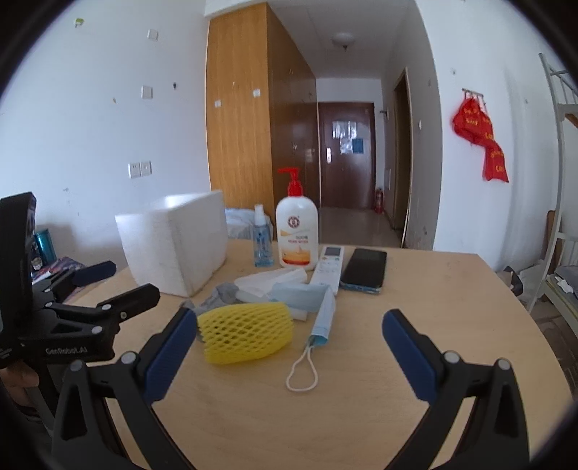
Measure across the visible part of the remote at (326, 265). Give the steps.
True size ≈ 5.0 cm
Endpoints: (317, 262), (341, 271)
Size in the image = √((341 − 317)² + (271 − 262)²) = 26 px
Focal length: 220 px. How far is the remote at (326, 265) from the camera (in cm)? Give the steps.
Distance = focal length × true size / size in the image = 220 × 5.0 / 26 = 42.3 cm
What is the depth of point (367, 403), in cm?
17.5
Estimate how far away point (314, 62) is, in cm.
253.2
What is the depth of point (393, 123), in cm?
254.9
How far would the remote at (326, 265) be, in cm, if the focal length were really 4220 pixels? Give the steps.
Distance = focal length × true size / size in the image = 4220 × 5.0 / 26 = 811.5 cm
